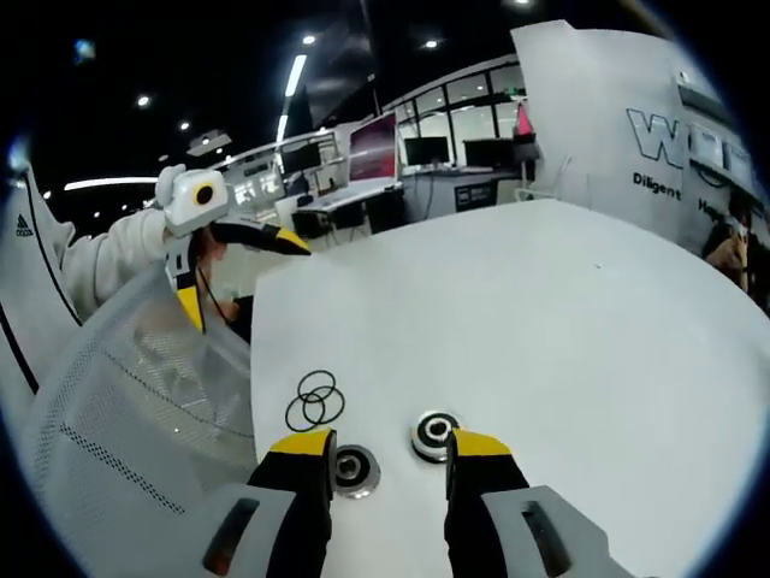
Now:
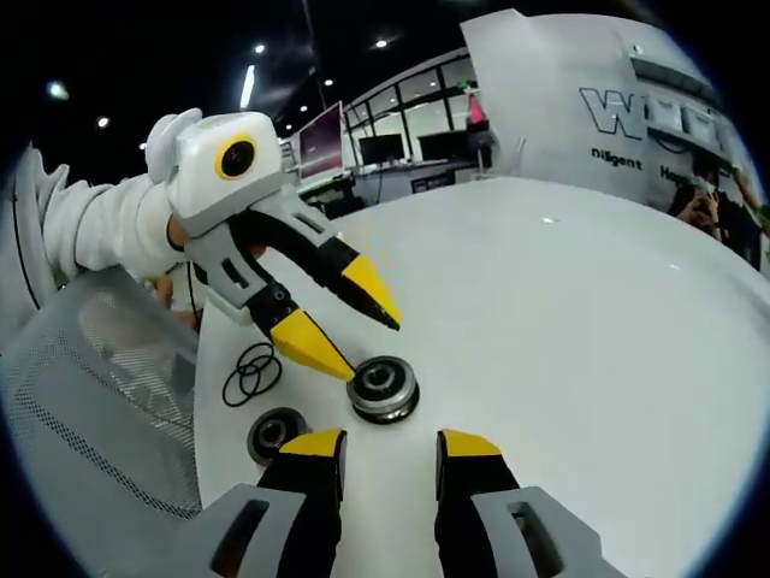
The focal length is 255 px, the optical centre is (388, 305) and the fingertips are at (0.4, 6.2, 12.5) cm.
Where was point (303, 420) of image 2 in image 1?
[373, 459]
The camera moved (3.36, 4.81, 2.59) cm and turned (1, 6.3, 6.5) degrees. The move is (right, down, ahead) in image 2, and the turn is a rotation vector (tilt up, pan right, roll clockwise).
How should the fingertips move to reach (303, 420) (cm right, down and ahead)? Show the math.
In image 1: (373, 459)
Lens distortion: too large to triangulate
Depth: about 13.1 cm
Right of the camera: about -4.9 cm
Down from the camera: about 6.6 cm
From the fingertips = (right, down, depth) - fingertips = (-4.9, 6.6, 13.1) - (0.4, 6.2, 12.5) = (-5.3, 0.4, 0.6) cm
If I closed now, would that point be between the fingertips? no
